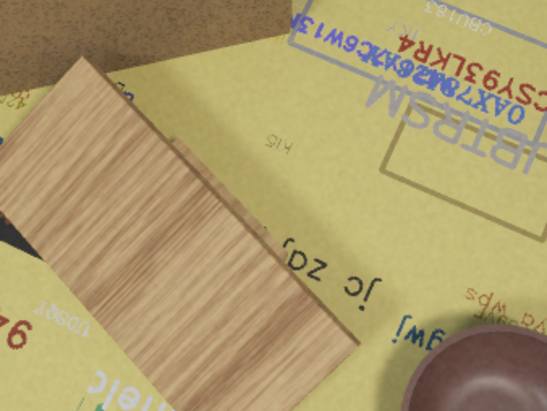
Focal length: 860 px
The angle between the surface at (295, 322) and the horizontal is 18 degrees.
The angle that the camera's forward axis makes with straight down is 16 degrees.
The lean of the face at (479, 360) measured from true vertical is 44 degrees.
